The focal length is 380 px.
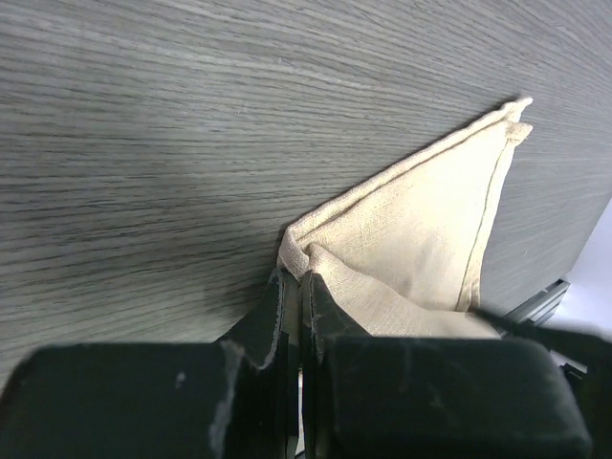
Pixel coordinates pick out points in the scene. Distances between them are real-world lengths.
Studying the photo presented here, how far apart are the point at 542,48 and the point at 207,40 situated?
0.219 metres

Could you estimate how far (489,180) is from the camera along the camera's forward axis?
0.813 feet

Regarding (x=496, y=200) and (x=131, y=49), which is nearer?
(x=131, y=49)

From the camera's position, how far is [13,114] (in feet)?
0.256

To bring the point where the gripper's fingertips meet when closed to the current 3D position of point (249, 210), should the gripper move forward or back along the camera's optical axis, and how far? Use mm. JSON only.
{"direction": "back", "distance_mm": 19}

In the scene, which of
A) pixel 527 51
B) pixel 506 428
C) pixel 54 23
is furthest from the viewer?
pixel 527 51

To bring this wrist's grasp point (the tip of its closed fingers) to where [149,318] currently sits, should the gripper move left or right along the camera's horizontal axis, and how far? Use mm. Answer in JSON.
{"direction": "left", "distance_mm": 48}

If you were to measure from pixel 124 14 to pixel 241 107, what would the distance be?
0.123ft

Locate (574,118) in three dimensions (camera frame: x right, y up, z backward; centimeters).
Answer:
(23.0, 9.8, -31.9)

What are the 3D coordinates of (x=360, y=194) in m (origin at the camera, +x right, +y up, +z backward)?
(0.024, 0.016, -0.165)

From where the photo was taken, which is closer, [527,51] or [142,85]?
[142,85]

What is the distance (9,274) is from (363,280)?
139mm

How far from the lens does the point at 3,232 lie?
0.281 feet

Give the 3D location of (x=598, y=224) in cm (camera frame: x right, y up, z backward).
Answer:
(51.2, 1.3, -65.2)

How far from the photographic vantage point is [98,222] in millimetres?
98

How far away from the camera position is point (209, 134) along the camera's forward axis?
10.9 centimetres

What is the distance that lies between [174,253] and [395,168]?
4.19 inches

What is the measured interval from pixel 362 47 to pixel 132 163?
0.288 ft

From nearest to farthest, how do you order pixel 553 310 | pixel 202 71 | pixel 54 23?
pixel 54 23, pixel 202 71, pixel 553 310

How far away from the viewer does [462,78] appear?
0.182 m

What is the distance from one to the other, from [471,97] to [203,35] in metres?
0.152

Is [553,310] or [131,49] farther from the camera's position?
[553,310]

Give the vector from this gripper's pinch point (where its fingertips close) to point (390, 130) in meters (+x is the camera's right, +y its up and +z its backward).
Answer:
(0.040, 0.062, -0.013)

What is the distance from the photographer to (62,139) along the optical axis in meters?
0.085

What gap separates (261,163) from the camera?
125mm

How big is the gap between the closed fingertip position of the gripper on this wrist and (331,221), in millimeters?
28

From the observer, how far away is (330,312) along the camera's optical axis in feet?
0.315
